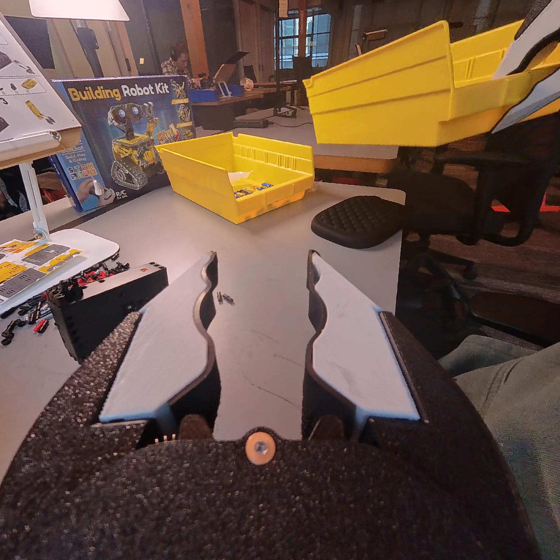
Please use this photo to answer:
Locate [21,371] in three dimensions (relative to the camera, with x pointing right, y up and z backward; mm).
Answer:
(-253, -89, -242)

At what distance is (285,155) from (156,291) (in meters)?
0.439

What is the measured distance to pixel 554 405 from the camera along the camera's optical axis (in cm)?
17.2

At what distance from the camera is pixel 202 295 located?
0.328 ft

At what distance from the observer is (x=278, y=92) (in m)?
3.813

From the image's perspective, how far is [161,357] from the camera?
0.243 feet

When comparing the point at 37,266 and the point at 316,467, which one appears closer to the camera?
the point at 316,467

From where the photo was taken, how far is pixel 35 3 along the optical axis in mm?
493

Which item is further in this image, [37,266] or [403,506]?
[37,266]

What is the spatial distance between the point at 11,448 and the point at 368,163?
70.9cm

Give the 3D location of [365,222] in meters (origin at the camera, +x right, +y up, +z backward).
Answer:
(0.141, 0.095, -0.444)

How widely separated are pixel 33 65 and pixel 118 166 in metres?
0.219

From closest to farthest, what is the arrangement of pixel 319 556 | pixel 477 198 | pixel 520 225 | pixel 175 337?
pixel 319 556 < pixel 175 337 < pixel 477 198 < pixel 520 225

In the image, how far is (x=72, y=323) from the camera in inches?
8.49

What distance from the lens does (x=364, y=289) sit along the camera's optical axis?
0.339m

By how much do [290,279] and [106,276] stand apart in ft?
0.853

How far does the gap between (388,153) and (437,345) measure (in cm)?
71.1

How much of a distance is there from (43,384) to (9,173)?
2.221m

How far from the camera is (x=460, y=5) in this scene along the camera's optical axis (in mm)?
4994

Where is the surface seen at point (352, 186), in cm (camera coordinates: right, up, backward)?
(17.0, 22.3, -63.8)

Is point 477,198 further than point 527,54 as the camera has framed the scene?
Yes

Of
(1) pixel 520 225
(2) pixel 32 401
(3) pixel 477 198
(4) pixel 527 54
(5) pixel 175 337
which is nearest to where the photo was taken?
(5) pixel 175 337

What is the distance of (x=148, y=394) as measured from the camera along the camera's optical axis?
0.064m
